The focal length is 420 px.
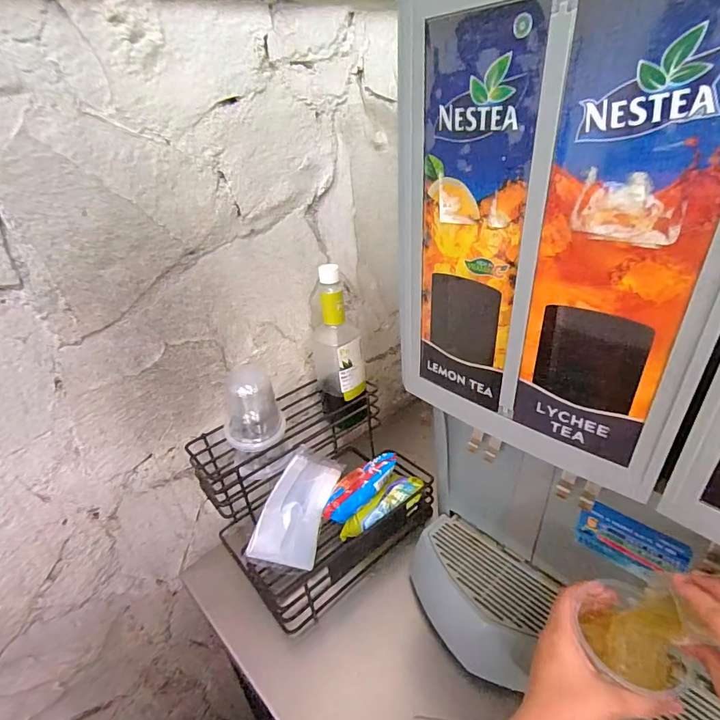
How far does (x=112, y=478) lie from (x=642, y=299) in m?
0.64

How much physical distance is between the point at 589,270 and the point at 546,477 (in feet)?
1.01

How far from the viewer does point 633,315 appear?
0.894ft

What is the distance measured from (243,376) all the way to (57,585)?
0.37m

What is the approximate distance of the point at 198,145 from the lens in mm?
507

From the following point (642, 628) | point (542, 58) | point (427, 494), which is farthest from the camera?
point (427, 494)

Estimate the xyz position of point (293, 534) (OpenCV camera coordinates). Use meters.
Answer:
(-0.099, 0.258, 0.626)

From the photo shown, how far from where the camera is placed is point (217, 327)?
2.031 feet

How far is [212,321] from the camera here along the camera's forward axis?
0.61 m

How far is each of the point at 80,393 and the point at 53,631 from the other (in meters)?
0.35

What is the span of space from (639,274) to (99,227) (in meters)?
0.51

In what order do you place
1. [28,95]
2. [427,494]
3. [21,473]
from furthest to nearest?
[427,494] → [21,473] → [28,95]

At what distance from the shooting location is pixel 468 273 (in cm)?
34.5

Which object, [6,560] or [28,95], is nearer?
[28,95]

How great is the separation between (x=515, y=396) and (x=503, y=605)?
0.31 meters

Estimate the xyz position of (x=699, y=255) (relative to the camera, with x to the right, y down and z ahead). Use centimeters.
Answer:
(18.9, -5.8, 23.6)

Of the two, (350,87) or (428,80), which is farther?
(350,87)

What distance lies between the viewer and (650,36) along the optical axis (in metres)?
0.21

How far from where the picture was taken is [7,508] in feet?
1.65

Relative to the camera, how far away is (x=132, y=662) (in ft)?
2.29

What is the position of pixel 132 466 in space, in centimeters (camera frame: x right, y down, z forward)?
(-32.1, 15.0, 59.7)

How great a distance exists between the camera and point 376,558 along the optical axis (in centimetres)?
63.9

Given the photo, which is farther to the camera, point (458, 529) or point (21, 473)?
point (458, 529)
